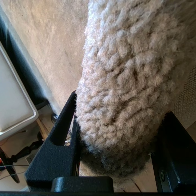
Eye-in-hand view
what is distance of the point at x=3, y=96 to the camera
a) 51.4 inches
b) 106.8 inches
a) 51.4 inches
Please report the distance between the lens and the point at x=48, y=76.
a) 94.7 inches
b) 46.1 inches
b) 46.1 inches
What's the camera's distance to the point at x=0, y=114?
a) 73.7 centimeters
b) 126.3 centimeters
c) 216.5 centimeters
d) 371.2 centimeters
b) 126.3 centimeters
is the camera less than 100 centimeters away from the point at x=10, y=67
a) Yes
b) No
b) No
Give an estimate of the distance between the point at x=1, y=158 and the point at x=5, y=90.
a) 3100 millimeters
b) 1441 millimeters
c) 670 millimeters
c) 670 millimeters
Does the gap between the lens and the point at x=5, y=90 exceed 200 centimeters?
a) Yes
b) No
b) No
